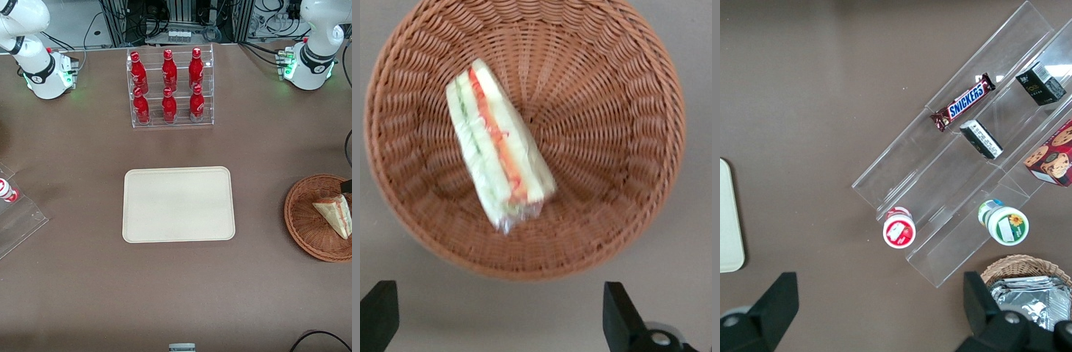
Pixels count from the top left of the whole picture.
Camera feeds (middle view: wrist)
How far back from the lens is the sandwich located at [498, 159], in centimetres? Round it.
Its depth is about 28 cm.
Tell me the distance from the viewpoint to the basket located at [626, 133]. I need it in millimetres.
Maybe 360 mm.
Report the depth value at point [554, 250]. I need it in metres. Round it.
I'd say 0.38 m.
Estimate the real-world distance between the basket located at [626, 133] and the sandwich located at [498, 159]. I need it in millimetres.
Estimated: 152 mm.
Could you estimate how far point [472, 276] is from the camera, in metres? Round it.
Roughly 0.43 m.
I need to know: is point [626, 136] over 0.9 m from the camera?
Nope
